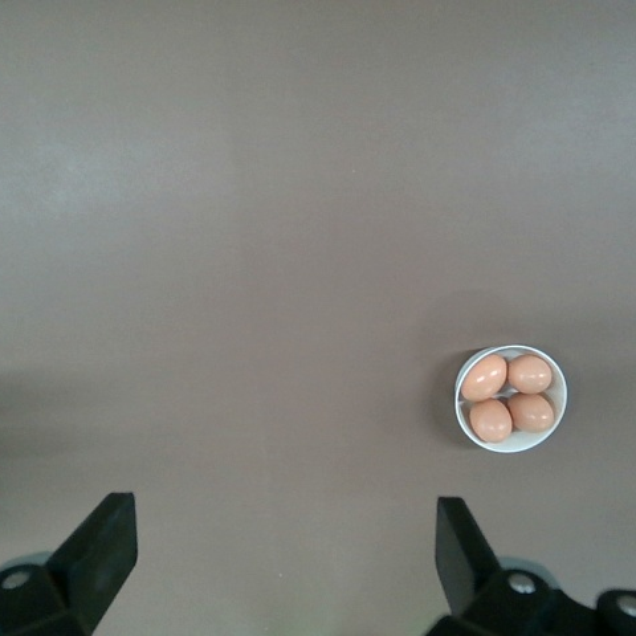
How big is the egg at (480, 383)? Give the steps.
Actual size ~ 5.8 cm
Edges: (466, 398), (504, 359)
Size in pixels = sqrt((504 - 466)**2 + (398 - 359)**2) = 54 px
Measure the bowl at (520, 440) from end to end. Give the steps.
Actual size ~ 11.5 cm
Edges: (455, 398), (566, 398)
Size in pixels = 566 - 455 = 111 px
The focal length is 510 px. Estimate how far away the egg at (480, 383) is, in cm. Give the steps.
Distance = focal length * actual size / size in pixels = 510 * 5.8 / 54 = 54.8 cm
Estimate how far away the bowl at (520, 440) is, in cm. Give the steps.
Distance = focal length * actual size / size in pixels = 510 * 11.5 / 111 = 52.8 cm
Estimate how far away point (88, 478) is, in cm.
60.0
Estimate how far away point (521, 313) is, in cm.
56.8
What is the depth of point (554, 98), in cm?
52.9
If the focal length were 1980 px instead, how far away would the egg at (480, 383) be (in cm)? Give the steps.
Distance = focal length * actual size / size in pixels = 1980 * 5.8 / 54 = 212.7 cm
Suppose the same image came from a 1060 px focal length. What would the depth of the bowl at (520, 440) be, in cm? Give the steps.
Distance = focal length * actual size / size in pixels = 1060 * 11.5 / 111 = 109.8 cm
